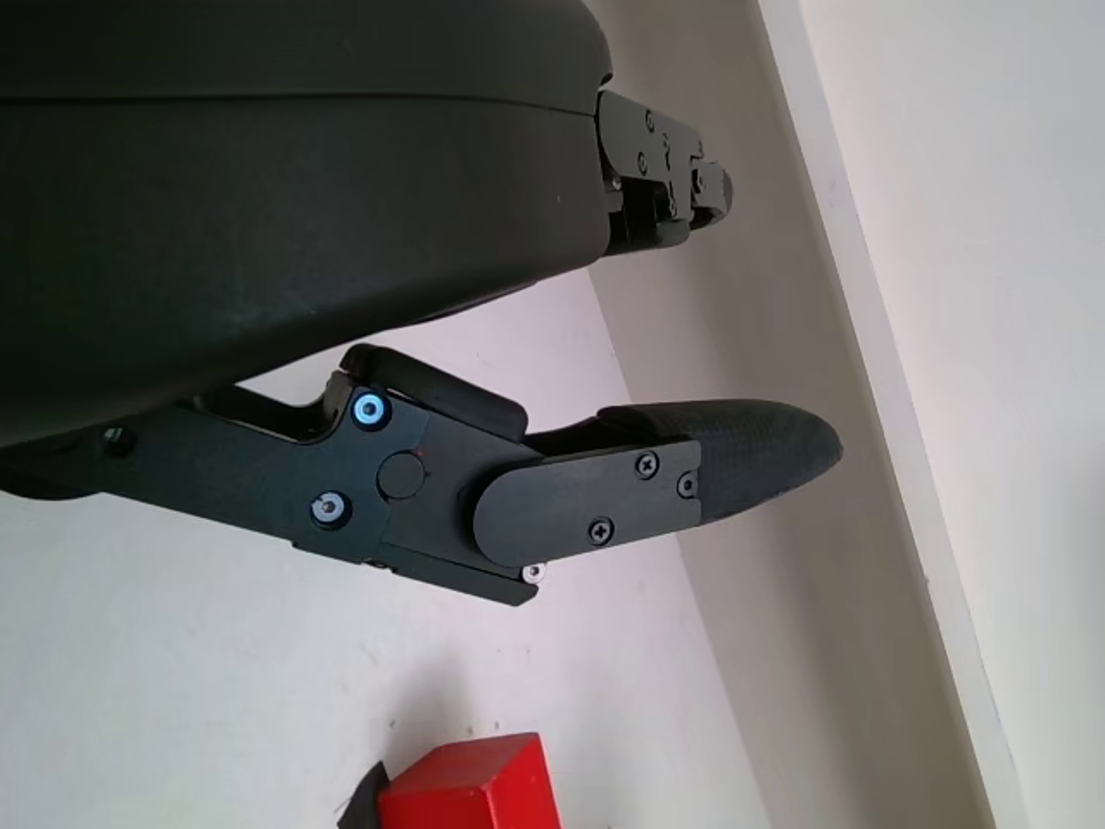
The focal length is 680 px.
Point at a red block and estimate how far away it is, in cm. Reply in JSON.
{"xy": [477, 784], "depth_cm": 21.1}
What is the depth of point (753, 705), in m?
0.648
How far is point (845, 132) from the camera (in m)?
0.478
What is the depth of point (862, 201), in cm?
48.7
